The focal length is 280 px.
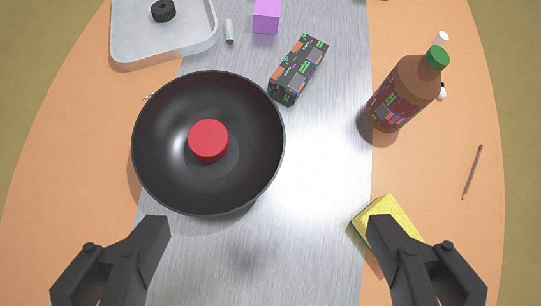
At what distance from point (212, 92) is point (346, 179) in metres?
0.226

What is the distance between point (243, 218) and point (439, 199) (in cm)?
30.9

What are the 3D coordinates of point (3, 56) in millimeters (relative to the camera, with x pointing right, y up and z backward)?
(-2019, 731, -1331)

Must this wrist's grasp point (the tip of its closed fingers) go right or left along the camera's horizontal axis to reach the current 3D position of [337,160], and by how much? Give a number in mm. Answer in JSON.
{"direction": "right", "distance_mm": 97}

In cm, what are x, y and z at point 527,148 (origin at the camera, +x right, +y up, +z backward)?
(190.5, 3.5, -144.7)

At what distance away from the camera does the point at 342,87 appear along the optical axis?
43.6 centimetres

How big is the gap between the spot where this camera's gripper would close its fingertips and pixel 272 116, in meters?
0.265

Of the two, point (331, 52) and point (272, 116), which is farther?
point (331, 52)

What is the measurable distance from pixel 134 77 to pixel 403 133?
1.472 ft

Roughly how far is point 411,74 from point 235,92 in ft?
0.765

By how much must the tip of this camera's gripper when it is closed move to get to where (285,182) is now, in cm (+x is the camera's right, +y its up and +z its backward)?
(2.1, -1.0, -27.5)

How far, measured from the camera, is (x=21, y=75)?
1.291 m

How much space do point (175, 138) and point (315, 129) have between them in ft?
0.662

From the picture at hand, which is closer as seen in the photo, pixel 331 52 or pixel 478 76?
pixel 331 52

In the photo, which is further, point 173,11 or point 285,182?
point 173,11

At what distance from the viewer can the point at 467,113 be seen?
0.451 metres

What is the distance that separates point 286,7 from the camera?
486 mm

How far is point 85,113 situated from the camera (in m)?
0.385

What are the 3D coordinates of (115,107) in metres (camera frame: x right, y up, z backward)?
(-0.246, 0.072, -0.392)

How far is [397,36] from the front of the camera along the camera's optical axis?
49.2 centimetres

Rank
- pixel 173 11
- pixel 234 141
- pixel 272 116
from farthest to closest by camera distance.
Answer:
1. pixel 173 11
2. pixel 234 141
3. pixel 272 116

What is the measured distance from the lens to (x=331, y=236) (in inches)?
14.14

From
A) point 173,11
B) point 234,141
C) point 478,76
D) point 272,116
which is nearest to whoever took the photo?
point 272,116

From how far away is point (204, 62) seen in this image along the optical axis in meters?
0.429

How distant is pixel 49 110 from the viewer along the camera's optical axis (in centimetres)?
38.1

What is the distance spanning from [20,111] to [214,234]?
1.740 m
